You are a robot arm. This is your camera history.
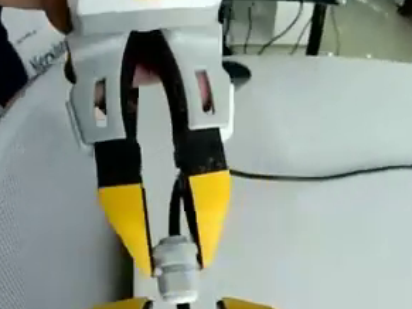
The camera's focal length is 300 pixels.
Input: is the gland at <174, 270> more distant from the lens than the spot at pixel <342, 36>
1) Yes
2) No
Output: 2
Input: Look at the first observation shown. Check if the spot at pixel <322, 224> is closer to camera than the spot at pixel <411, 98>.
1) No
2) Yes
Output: 2
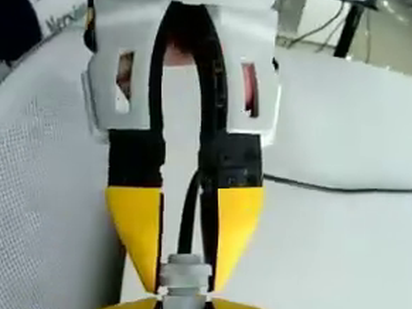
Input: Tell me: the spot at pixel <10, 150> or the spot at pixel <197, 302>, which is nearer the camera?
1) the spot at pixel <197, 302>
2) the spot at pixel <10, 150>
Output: 1
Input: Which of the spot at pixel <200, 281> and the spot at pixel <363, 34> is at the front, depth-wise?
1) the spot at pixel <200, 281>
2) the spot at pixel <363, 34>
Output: 1
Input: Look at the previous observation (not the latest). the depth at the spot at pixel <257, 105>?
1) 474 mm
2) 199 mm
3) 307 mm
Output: 1
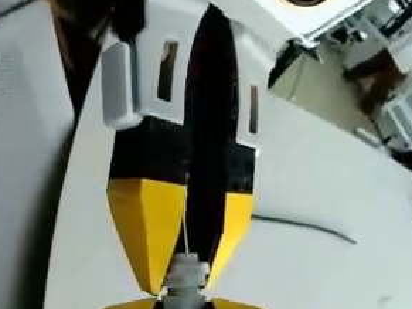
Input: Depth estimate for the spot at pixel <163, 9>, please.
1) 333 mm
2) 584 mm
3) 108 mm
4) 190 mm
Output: 3
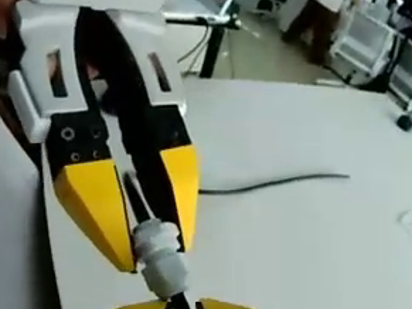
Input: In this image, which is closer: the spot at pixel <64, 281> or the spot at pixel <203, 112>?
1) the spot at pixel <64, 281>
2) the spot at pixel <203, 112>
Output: 1
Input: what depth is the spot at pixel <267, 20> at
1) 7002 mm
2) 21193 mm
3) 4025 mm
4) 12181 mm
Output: 3
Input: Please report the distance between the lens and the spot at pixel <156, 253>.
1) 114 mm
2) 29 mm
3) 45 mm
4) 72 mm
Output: 1
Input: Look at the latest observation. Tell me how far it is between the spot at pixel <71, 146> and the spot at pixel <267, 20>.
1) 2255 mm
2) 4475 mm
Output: 2
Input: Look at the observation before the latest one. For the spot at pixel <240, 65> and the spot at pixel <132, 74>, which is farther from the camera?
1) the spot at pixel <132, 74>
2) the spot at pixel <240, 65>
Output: 2
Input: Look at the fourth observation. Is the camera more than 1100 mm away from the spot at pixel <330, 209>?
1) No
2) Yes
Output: 1
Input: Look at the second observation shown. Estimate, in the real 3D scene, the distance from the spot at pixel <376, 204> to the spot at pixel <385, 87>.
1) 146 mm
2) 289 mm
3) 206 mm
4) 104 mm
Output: 2
